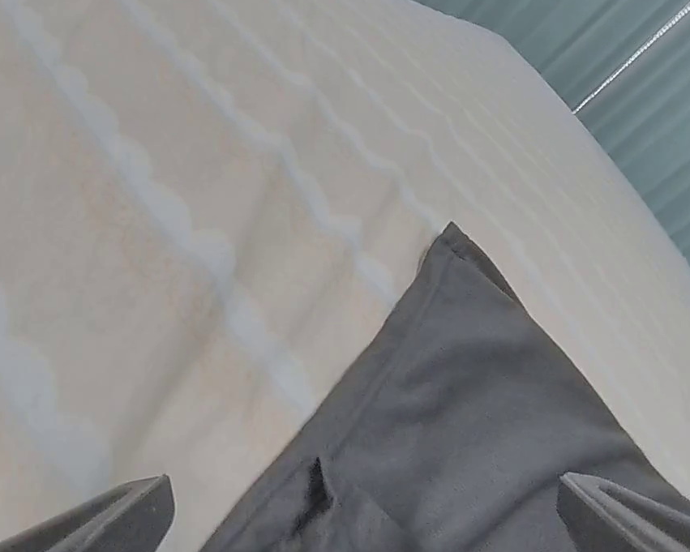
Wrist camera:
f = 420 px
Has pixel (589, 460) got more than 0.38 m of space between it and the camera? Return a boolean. False
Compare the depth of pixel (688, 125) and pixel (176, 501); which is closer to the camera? Pixel (176, 501).
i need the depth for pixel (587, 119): 1.332 m.
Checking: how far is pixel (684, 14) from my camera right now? 1.010 m.
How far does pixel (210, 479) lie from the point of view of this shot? 0.121 m.
